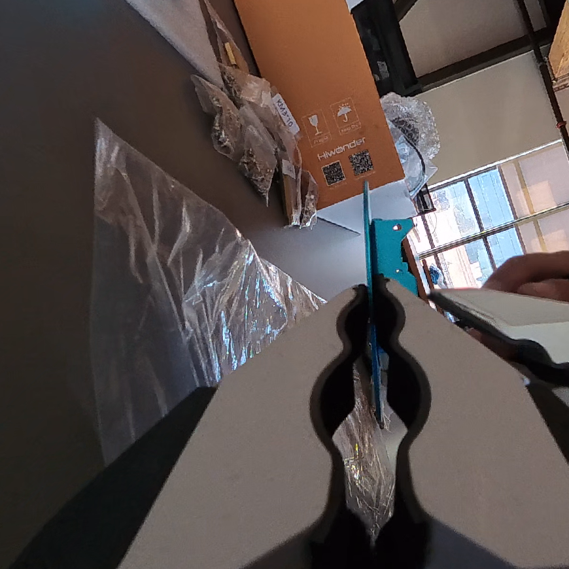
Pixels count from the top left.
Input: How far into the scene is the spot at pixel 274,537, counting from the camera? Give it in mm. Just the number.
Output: 67
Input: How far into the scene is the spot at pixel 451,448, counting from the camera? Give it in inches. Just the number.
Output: 3.0
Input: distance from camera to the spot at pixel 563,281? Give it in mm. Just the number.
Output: 223
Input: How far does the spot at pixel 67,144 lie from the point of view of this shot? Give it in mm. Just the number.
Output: 174
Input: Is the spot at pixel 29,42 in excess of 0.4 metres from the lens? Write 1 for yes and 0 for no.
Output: 0
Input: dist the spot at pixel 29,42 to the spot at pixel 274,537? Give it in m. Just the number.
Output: 0.163
